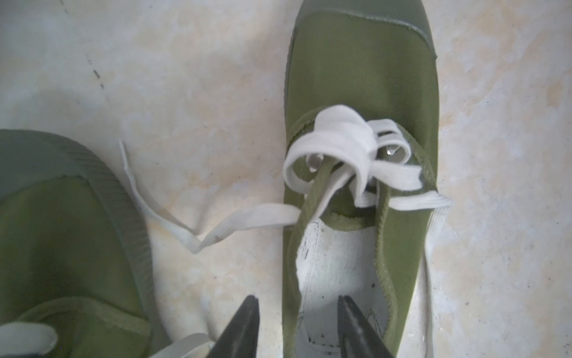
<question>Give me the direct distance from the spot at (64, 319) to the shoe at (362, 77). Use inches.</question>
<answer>~8.1 inches</answer>
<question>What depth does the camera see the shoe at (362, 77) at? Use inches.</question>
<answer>~4.2 inches</answer>
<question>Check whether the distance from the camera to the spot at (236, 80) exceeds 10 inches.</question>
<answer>No</answer>
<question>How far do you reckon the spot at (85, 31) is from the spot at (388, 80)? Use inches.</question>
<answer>~8.0 inches</answer>
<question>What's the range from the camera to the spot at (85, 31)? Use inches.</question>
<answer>~5.5 inches</answer>
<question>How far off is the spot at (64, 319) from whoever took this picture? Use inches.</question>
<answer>~4.4 inches</answer>
